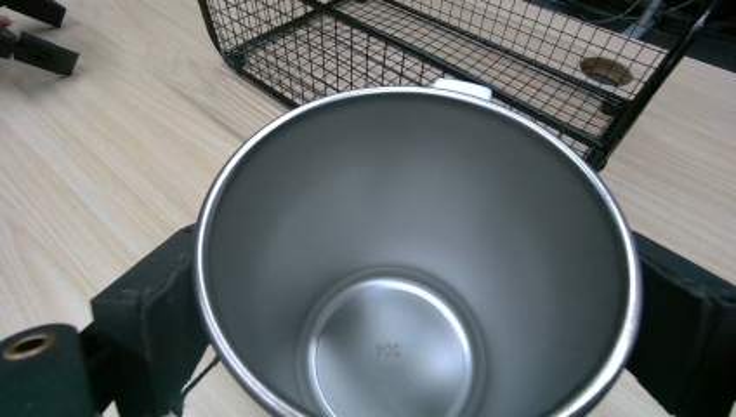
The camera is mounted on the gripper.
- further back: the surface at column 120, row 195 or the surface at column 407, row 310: the surface at column 120, row 195
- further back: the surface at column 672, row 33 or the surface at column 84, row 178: the surface at column 672, row 33
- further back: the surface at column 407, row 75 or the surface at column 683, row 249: the surface at column 407, row 75
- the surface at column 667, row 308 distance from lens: 0.06 m
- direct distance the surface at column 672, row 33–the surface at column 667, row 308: 2.25 m
